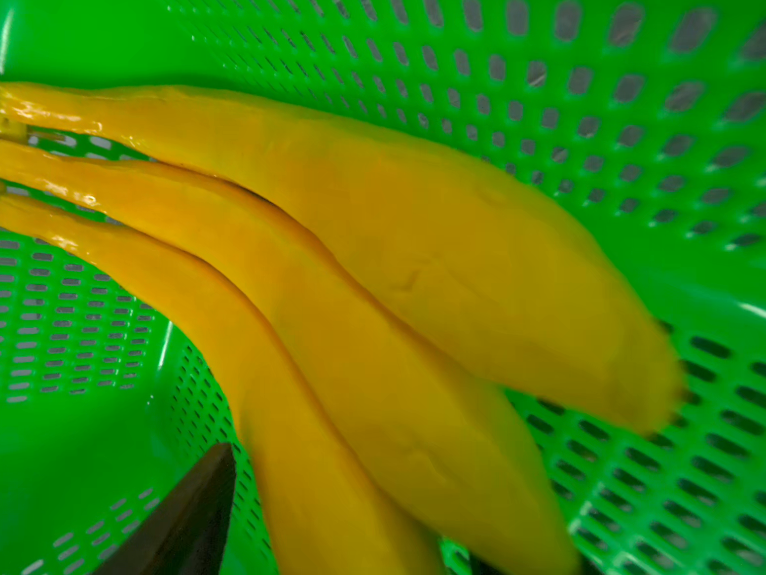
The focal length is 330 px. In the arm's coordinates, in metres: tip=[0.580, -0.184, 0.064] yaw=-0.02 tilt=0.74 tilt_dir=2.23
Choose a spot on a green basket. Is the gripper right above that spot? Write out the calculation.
Green basket: pixel (628, 136)
Going straight down, the gripper lands at: (337, 462)
Gap right in the image ≈ 0.071 m
Gap up in the image ≈ 0.077 m
Image right, in the arm's axes = (cos(yaw), sin(yaw)) = (cos(-0.02), sin(-0.02)) = (1.000, -0.020)
Image up, in the arm's axes = (-sin(yaw), cos(yaw)) = (0.020, 1.000)
Move = gap right × image right + gap up × image up = 0.071 × (1.000, -0.020) + 0.077 × (0.020, 1.000) = (0.073, 0.076) m
Goal = tip + move = (0.580, -0.184) + (0.073, 0.076) = (0.653, -0.108) m
Length of the move = √(0.073² + 0.076²) = 0.105 m
Lined up (within 0.02 m)? 0.105 ≥ 0.02, so no
